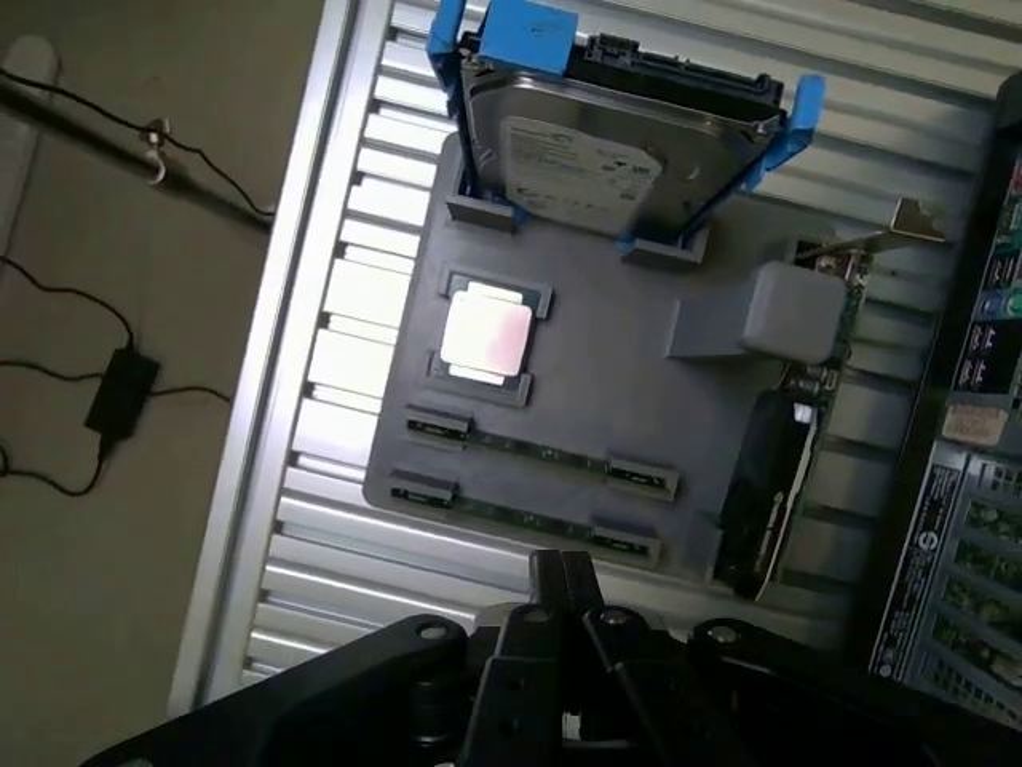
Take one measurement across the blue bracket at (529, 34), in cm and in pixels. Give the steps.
True size: about 2.6 cm
Edge pixels: (485, 24), (571, 45)
Size in the image = sqrt((571 - 485)^2 + (45 - 24)^2) = 89 px
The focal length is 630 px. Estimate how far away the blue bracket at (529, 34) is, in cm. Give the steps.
Distance = focal length * true size / size in the image = 630 * 2.6 / 89 = 18.4 cm
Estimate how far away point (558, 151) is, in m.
0.23
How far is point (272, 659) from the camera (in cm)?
35.5
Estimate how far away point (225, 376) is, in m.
1.18
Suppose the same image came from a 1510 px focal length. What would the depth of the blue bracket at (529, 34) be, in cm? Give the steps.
Distance = focal length * true size / size in the image = 1510 * 2.6 / 89 = 44.1 cm
